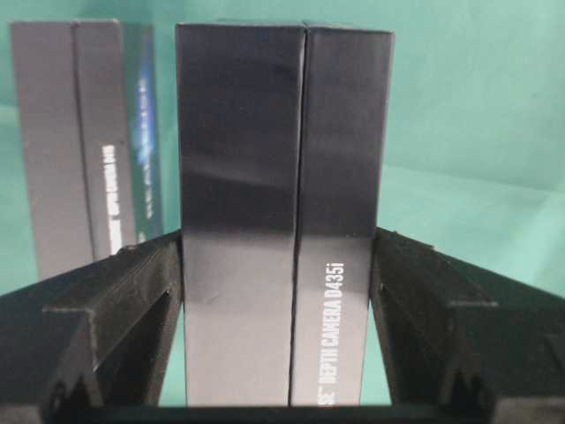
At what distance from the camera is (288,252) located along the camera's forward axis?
145mm

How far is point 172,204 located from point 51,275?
10.5 centimetres

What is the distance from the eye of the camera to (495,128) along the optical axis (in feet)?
1.256

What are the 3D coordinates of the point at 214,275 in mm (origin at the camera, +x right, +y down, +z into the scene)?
(-17, 14, 146)

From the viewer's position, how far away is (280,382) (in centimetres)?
15.9

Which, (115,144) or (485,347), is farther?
(115,144)

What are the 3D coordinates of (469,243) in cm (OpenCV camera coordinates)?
(13.4, 1.6, 40.5)

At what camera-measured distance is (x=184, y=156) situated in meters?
0.134

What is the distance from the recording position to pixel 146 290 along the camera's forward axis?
0.118m

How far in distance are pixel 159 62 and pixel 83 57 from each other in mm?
92

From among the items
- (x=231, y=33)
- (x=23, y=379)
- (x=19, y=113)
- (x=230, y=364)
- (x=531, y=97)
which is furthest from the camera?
(x=531, y=97)

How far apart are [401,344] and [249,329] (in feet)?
0.143

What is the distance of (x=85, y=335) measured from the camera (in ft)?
0.291

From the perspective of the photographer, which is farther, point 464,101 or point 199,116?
point 464,101

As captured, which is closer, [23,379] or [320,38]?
[23,379]

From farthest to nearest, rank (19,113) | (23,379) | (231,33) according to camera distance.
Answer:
(19,113)
(231,33)
(23,379)

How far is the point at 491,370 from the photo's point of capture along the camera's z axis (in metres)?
0.079

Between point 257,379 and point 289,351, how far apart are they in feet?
0.042

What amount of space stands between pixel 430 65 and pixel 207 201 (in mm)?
277

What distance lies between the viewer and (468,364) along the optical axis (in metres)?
0.087

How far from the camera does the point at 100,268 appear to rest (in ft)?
0.381

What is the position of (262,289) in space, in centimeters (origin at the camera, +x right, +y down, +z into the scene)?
(-0.4, 1.8, 14.8)

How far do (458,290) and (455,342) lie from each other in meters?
0.012
